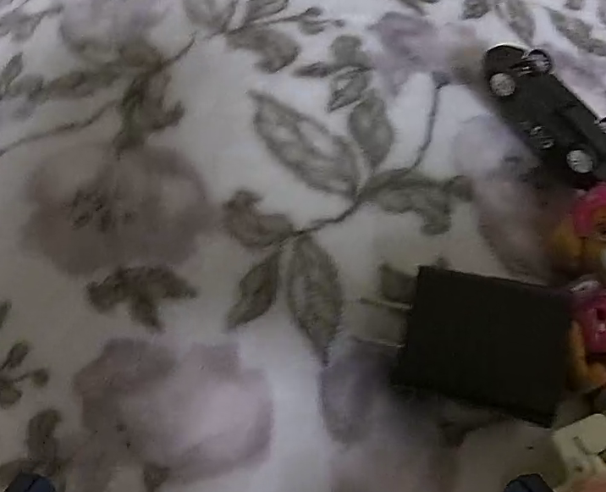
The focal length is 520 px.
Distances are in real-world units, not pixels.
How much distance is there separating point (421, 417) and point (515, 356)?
0.131 ft

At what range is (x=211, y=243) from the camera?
181 millimetres

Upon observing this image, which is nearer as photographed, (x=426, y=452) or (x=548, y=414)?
(x=548, y=414)

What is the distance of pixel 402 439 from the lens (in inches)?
6.26

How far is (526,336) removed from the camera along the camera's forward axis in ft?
0.469

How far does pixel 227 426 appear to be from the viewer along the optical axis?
156mm

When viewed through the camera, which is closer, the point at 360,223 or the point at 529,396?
the point at 529,396

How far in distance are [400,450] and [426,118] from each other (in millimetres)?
134

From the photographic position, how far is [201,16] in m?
0.228

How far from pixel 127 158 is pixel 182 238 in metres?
0.042

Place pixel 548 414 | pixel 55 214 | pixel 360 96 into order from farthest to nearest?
pixel 360 96 → pixel 55 214 → pixel 548 414

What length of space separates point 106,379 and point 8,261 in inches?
2.42

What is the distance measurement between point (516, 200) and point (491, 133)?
0.033 m

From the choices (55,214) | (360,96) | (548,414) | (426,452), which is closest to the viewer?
(548,414)

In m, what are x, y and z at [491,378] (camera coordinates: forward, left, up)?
(0.141, -0.055, -0.037)

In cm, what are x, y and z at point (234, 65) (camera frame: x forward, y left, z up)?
(21.6, 2.8, 7.9)

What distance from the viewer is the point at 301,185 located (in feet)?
0.635

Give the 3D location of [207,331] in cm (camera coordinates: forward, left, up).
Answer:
(16.8, 3.1, -2.8)

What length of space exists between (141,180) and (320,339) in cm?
8.9

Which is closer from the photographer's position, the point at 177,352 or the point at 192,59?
the point at 177,352

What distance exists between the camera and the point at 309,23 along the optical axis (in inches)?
9.11

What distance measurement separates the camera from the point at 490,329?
0.145 metres

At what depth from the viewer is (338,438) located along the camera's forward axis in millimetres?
157
